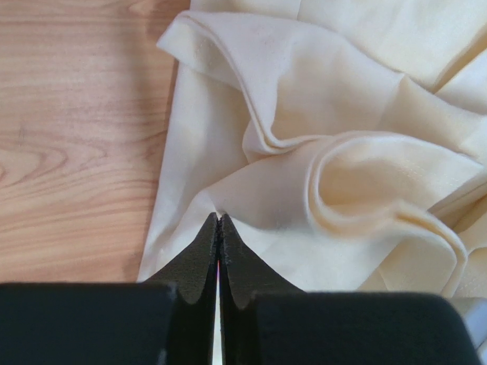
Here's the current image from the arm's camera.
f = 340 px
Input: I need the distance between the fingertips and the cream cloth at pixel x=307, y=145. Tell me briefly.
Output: I'd put it at 54 mm.
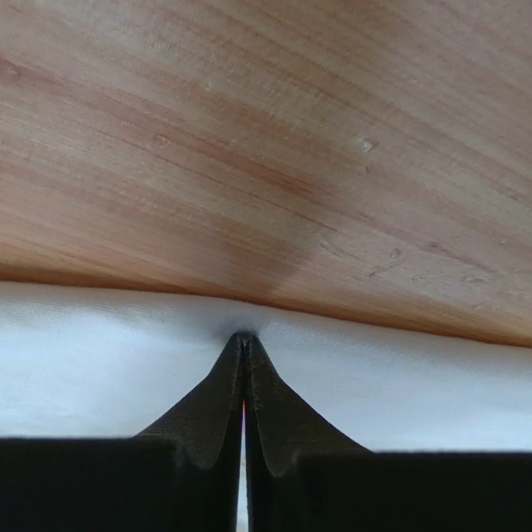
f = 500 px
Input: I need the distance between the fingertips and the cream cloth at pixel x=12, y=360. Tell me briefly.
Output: I'd put it at 76 mm.
